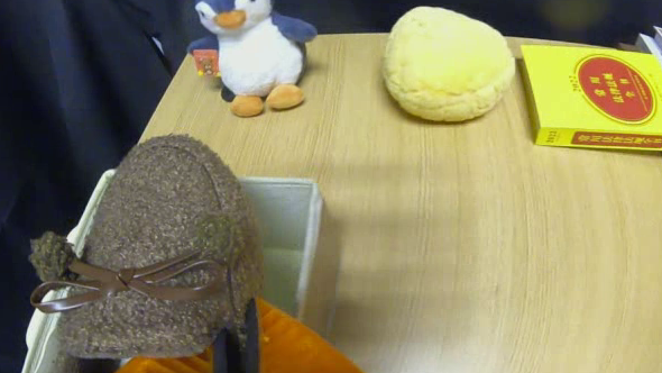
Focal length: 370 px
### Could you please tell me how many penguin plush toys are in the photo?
Just one

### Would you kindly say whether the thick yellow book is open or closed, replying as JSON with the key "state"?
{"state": "closed"}

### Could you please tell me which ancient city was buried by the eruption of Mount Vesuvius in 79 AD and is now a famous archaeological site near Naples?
Pompeii

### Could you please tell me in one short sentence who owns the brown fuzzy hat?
I'm sorry, but the photo doesn't show who owns the hat.

### Tell me how far into the scene the wooden table at [521, 262] sits, measured from the camera. Measure in millimetres.
356

### depth of the brown leather bow at [127, 282]
Measure in millimetres.
120

